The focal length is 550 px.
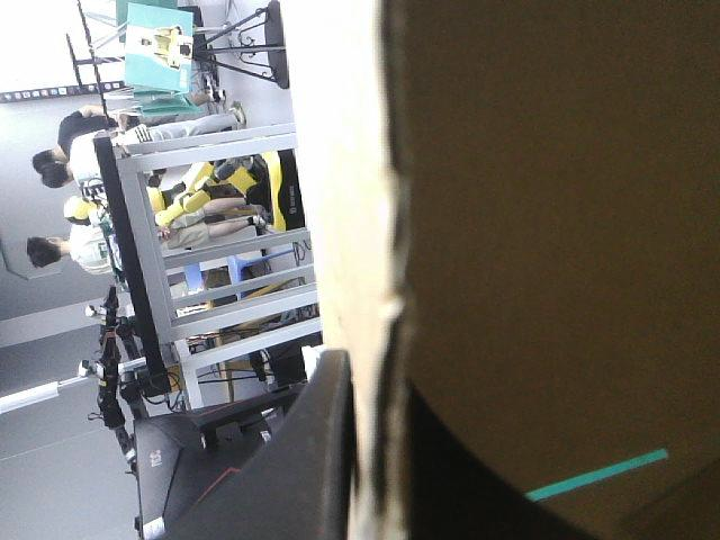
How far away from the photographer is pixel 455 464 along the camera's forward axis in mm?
74

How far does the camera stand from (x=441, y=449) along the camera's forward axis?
78 mm

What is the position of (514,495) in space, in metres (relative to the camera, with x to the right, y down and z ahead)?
(0.019, 0.030, 0.067)

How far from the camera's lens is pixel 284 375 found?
3420 millimetres

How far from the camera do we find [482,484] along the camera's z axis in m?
0.07

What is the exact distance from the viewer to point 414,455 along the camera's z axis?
7.6 centimetres

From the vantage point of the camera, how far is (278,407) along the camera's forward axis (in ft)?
9.33

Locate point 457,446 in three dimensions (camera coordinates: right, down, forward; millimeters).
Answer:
(14, 29, 79)

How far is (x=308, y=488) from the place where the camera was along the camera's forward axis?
0.224 ft

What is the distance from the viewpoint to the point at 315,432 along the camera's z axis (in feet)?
0.27

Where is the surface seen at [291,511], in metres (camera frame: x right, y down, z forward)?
(-0.007, 0.030, 0.063)

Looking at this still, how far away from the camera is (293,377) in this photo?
343.0 centimetres

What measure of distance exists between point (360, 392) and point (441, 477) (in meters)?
0.03
